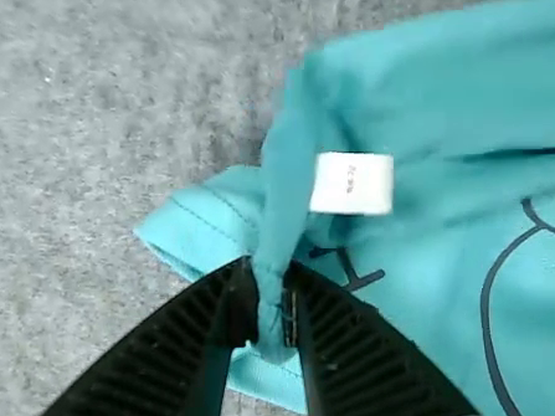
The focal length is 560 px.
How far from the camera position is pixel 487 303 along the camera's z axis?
160 millimetres

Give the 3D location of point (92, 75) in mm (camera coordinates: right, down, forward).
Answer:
(-53, -38, 162)

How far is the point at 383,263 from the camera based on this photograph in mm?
159

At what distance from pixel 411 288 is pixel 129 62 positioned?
103 millimetres

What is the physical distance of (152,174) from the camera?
169 mm

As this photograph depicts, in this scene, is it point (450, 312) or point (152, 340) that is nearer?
point (152, 340)

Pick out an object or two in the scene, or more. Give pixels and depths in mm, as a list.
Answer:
- white tag (353, 185): 137 mm

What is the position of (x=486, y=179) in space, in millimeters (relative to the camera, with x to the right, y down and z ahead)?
(56, -8, 151)

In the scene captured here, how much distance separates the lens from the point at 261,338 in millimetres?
126

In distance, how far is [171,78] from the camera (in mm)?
160

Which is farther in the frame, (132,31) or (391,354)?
(132,31)

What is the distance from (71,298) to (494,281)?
0.129 meters

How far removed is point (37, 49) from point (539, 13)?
0.134 meters

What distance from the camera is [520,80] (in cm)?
13.9

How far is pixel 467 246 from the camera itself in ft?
0.514

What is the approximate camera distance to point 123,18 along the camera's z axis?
157 millimetres

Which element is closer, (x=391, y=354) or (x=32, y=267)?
(x=391, y=354)

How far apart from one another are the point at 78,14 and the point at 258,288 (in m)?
0.094
